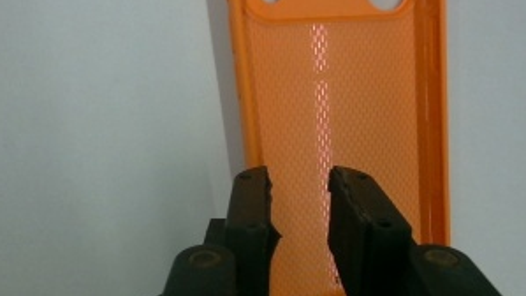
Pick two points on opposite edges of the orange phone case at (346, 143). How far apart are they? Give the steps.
Physical span ≈ 7.6 cm
Edge pixels: (245, 146), (445, 142)
Apparent span = √((445 - 245)² + (146 - 142)²) = 200 px
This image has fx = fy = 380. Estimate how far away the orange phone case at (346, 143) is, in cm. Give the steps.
Depth = focal length · physical span / apparent span = 380 · 7.6 / 200 = 14.4 cm
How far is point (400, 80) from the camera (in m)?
0.142
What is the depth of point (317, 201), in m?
0.141
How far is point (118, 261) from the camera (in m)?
0.128
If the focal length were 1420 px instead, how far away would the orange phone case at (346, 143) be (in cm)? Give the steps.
Depth = focal length · physical span / apparent span = 1420 · 7.6 / 200 = 54.0 cm
